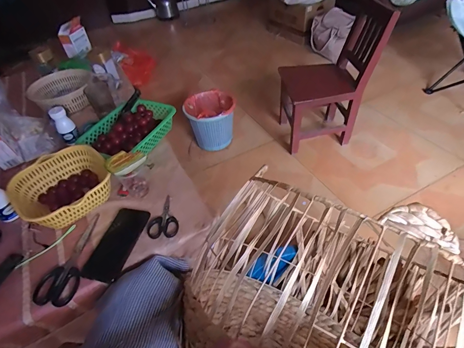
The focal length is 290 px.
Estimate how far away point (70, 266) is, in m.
0.571
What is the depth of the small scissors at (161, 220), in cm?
63.6
